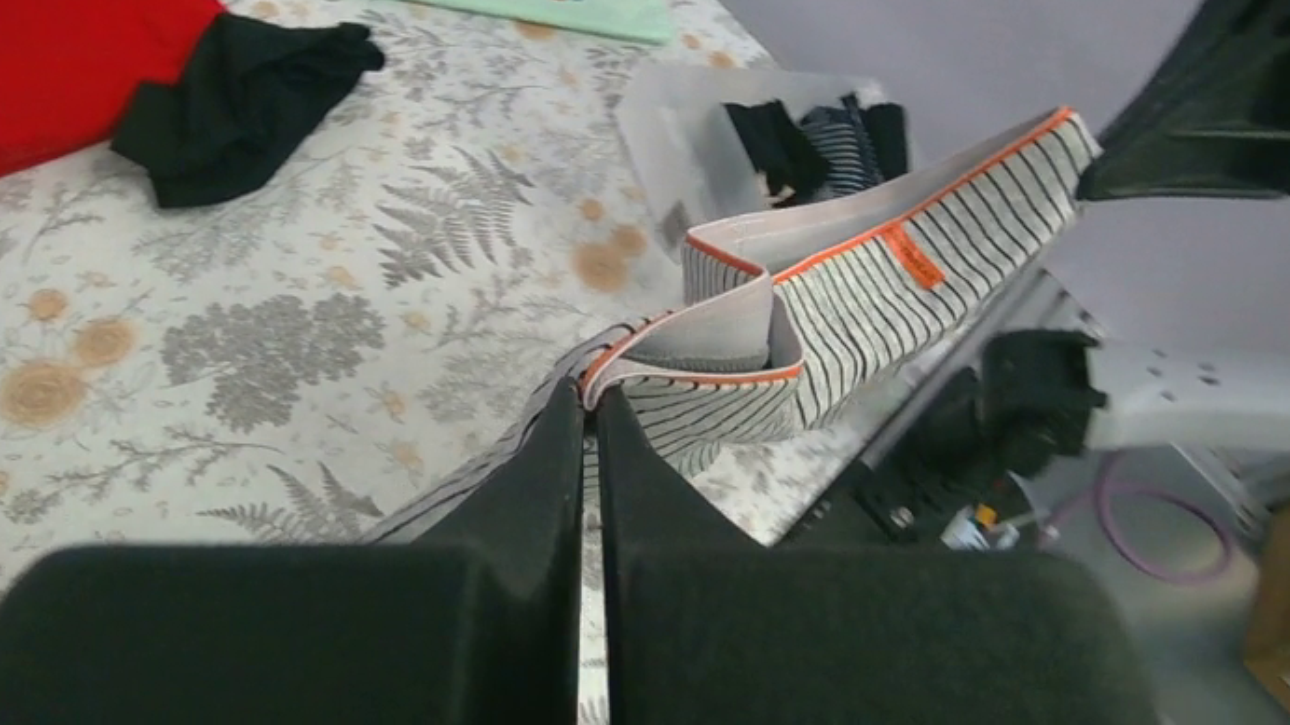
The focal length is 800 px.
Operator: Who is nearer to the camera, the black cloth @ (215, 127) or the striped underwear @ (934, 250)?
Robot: The striped underwear
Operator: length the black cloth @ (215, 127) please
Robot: 6.0in
